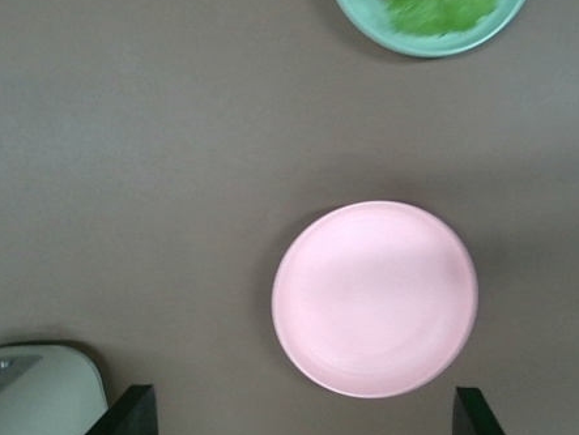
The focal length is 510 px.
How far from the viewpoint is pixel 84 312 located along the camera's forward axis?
1.682ft

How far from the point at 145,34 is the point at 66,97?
94mm

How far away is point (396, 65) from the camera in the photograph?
1.588ft

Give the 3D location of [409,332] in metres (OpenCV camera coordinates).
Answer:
(0.124, 0.118, 0.509)

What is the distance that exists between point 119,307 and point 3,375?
0.11 m

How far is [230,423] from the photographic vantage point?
0.53 meters

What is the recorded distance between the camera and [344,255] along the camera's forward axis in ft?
1.64

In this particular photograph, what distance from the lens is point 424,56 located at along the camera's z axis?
1.585 feet

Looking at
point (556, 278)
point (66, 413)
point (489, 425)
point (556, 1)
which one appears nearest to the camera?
point (489, 425)

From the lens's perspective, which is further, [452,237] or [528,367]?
[528,367]

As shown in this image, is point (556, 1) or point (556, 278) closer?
point (556, 1)

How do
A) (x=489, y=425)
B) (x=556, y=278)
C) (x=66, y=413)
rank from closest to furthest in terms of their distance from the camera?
(x=489, y=425), (x=66, y=413), (x=556, y=278)

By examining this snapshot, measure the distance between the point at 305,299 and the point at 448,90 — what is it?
250mm

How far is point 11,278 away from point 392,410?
1.324 feet

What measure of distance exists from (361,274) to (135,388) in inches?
14.65

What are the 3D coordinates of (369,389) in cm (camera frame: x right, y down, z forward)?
(8.1, 17.5, 50.3)

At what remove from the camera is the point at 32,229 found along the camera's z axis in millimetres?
503

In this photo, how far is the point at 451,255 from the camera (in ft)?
1.61

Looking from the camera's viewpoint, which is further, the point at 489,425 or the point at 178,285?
the point at 178,285

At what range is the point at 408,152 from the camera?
0.49 metres

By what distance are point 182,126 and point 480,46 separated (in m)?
0.30

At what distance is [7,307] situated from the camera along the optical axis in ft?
1.68

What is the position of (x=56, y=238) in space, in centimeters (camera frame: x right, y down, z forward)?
(-22.1, 2.0, 50.4)
